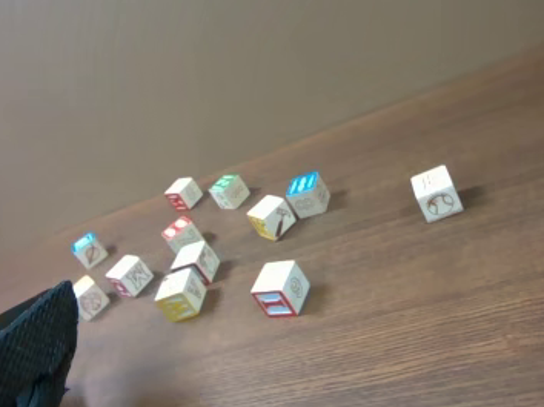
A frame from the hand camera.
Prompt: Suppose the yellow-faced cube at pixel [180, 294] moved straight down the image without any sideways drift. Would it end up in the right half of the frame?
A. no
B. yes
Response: A. no

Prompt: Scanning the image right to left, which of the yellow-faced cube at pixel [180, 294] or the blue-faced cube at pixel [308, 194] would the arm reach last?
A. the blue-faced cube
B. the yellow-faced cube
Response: B. the yellow-faced cube

